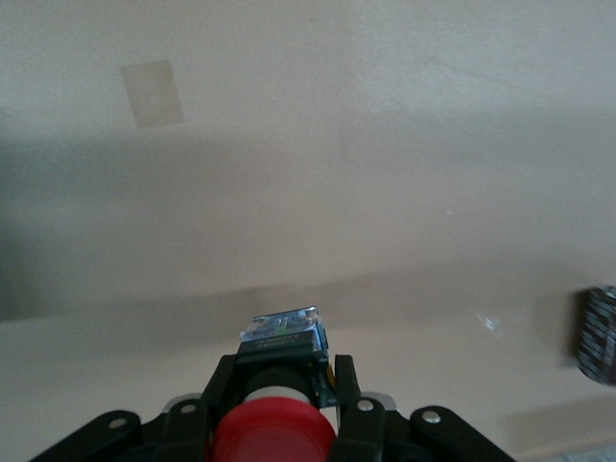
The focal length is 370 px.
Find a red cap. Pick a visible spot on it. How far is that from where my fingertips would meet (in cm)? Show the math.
Where the fingertips would meet: at (287, 376), depth ≈ 16.4 cm
Red cap: at (266, 428), depth ≈ 10.3 cm
Forward = object depth - fingertip depth = 10.3 - 16.4 = -6.1 cm
Right of the fingertips ≈ -0.2 cm
Down from the fingertips ≈ -0.9 cm
Straight-line distance = √(forward² + right² + down²) = √((-6.1)² + (-0.2)² + (-0.9)²) = 6.2 cm
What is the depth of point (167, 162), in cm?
19.1
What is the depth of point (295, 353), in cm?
14.0
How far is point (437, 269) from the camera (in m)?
0.232
